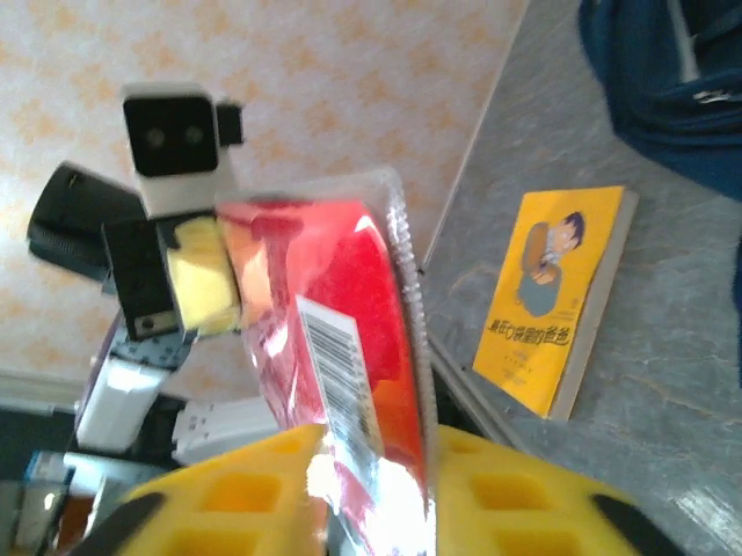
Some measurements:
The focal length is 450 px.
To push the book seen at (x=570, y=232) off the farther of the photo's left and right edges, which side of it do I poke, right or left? right
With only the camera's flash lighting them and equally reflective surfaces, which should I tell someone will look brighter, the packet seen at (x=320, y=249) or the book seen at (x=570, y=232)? the packet
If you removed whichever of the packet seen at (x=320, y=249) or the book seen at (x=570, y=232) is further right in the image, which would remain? the packet
